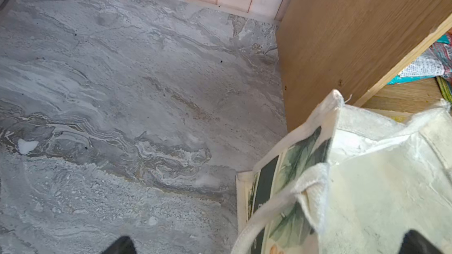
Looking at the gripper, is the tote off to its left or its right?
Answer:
right
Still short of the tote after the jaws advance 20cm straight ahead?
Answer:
no
